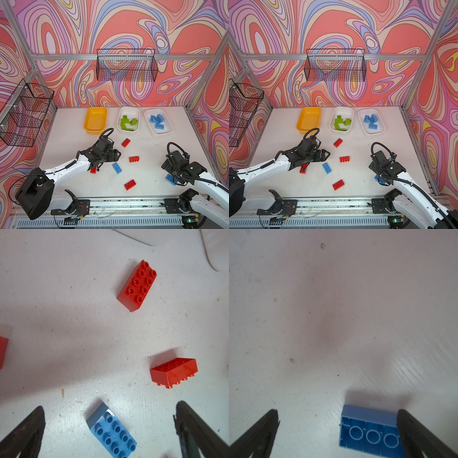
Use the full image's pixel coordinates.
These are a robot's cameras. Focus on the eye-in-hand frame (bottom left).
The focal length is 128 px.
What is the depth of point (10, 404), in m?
0.137
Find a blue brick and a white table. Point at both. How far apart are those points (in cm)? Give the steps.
Blue brick: at (112, 433), depth: about 15.6 cm
White table: at (53, 308), depth: about 15.9 cm
Offset across the image: about 15.9 cm
Depth offset = 15.9 - 15.6 = 0.3 cm
Distance = sqrt(offset across the image^2 + depth offset^2) = sqrt(15.9^2 + 0.3^2) = 15.9 cm
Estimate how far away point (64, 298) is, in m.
0.163
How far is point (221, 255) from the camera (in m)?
0.248
